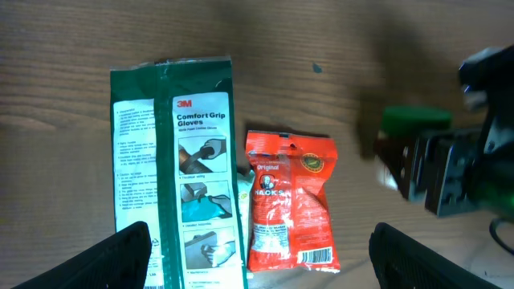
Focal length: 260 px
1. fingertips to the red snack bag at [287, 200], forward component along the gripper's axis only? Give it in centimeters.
The red snack bag at [287, 200]: 16.4 centimeters.
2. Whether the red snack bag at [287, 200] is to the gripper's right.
yes
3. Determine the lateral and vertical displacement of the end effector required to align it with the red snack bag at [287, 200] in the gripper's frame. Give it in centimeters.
Move 3.2 centimeters right and 11.2 centimeters down.
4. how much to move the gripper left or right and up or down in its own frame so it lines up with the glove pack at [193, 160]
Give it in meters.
You'd move 0.068 meters left and 0.061 meters down.
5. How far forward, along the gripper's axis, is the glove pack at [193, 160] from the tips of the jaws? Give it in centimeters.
Roughly 16.4 centimeters.
